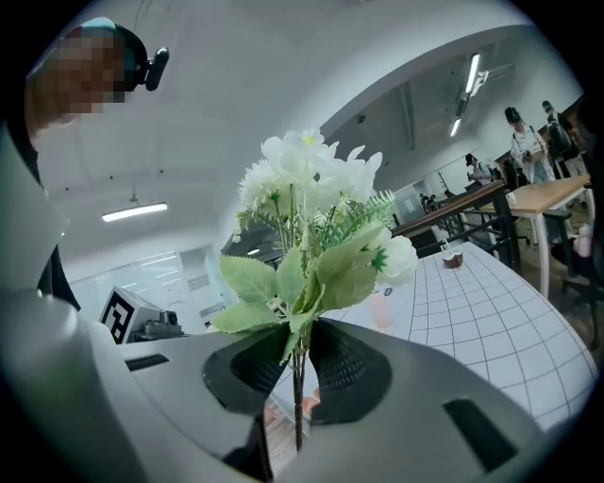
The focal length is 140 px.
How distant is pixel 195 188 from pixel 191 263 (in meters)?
1.94

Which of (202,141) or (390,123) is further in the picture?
(390,123)

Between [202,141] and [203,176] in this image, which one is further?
[203,176]

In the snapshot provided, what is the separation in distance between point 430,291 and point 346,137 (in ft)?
12.22

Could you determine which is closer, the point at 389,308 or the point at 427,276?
the point at 389,308

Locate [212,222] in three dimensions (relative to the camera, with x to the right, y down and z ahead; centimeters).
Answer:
(-236.4, -56.0, 337.0)

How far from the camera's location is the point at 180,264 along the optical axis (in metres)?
2.71

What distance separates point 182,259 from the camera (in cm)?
301.4

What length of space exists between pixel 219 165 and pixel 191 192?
40.49 inches

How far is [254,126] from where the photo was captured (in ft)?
5.73

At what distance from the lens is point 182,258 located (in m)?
3.02

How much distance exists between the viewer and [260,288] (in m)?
0.10

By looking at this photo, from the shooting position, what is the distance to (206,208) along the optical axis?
10.746 feet

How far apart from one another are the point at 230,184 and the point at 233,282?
303.9 cm

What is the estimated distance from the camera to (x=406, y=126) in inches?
110.62

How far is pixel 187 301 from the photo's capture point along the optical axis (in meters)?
2.56

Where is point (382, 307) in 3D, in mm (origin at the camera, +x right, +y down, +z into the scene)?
(253, 202, 396)
